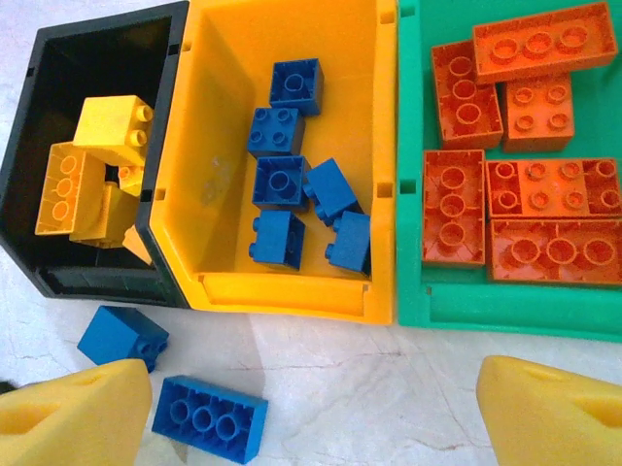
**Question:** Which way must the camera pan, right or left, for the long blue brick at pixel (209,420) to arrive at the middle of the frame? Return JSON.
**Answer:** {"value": "left"}

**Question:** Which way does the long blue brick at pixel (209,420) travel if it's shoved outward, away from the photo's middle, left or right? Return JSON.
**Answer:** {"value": "left"}

